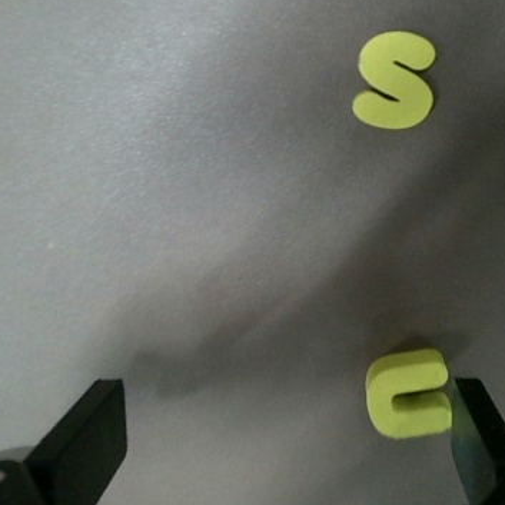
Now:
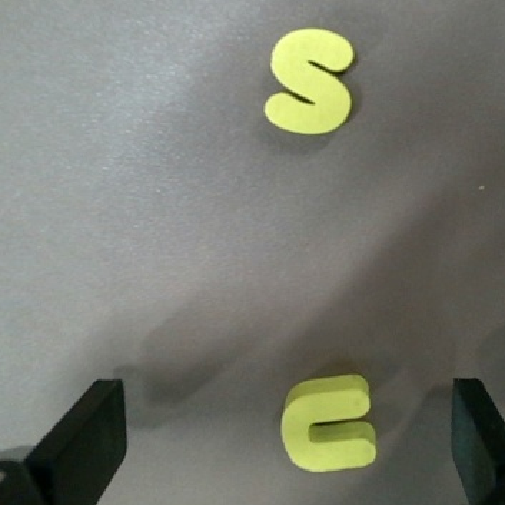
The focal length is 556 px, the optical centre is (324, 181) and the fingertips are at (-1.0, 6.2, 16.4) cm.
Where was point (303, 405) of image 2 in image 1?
[386, 378]
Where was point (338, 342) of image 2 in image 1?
[413, 320]
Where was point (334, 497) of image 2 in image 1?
[419, 460]
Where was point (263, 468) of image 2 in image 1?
[350, 437]
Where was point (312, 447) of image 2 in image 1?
[395, 415]
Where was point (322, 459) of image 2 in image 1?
[404, 427]
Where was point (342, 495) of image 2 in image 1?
[427, 459]
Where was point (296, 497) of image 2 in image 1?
[383, 462]
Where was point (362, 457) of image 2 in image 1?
[441, 423]
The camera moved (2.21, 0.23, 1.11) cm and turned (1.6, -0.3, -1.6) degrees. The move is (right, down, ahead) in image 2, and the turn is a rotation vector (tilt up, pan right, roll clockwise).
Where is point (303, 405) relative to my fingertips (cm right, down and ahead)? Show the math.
Match in image 1: (386, 378)
Lens distortion: small
Corrected for the turn = (386, 378) rotated by (-1.6, 0.3, 1.6) degrees = (384, 397)
Shift in x = 384 - 303 = 81 px
Pixels from centre = 384 - 324 = 60 px
Depth = (focal length * move right - pixels from centre * move ahead) / shift = (556 * 2.21 - 60 * 1.11) / 81 = (1228.76 - 66.6) / 81 = 1162.16 / 81 = 14.3 cm
Right of the camera = (x - centre x) * depth / focal length = (303 - 324) * 14.3 / 556 = -0.5 cm
Down from the camera = (y - centre y) * depth / focal length = (405 - 181) * 14.3 / 556 = 5.8 cm
From the fingertips = (right, down, depth) - fingertips = (-0.5, 5.8, 14.3) - (-1.0, 6.2, 16.4) = (0.5, -0.4, -2.1) cm
Between the fingers? yes
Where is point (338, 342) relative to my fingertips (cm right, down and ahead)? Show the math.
Match in image 1: (413, 320)
Lens distortion: small
Corrected for the turn = (413, 320) rotated by (-1.6, 0.3, 1.6) degrees = (412, 339)
Shift in x = 412 - 338 = 74 px
Pixels from centre = 412 - 324 = 88 px
Depth = (focal length * move right - pixels from centre * move ahead) / shift = (556 * 2.21 - 88 * 1.11) / 74 = (1228.76 - 97.68) / 74 = 1131.08 / 74 = 15.3 cm
Right of the camera = (x - centre x) * depth / focal length = (338 - 324) * 15.3 / 556 = 0.4 cm
Down from the camera = (y - centre y) * depth / focal length = (342 - 181) * 15.3 / 556 = 4.4 cm
From the fingertips = (right, down, depth) - fingertips = (0.4, 4.4, 15.3) - (-1.0, 6.2, 16.4) = (1.4, -1.8, -1.1) cm
Between the fingers? no
